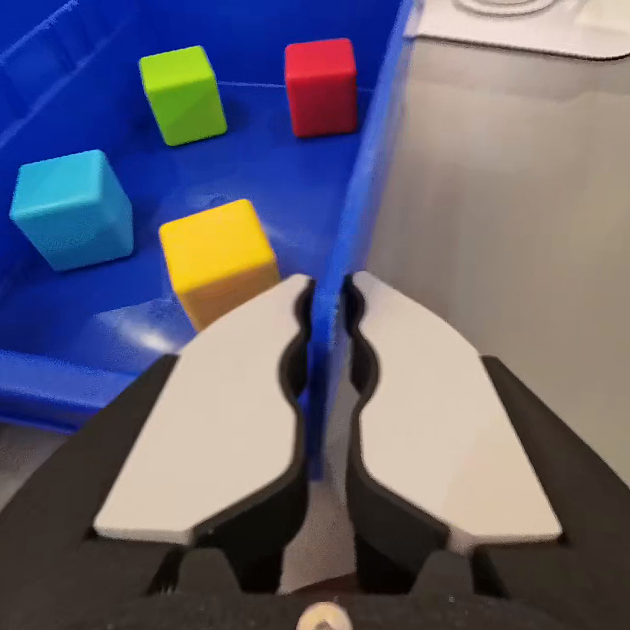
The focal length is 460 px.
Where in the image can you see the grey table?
(615, 240)

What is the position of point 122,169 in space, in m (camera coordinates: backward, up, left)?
(-0.299, 0.093, 0.121)

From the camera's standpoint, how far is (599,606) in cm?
5.4

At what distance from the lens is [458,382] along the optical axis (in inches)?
3.44

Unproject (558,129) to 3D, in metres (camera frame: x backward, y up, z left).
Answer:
(-0.288, 0.118, -0.155)

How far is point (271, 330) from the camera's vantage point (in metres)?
0.102

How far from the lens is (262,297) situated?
11.3 centimetres

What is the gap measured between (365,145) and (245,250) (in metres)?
0.067

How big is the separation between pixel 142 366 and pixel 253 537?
0.514 ft

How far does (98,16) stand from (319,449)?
299 mm

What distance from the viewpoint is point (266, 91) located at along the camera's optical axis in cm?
33.8

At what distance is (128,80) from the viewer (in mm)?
315

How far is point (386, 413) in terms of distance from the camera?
8.1 cm

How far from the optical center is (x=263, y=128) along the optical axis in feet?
1.023
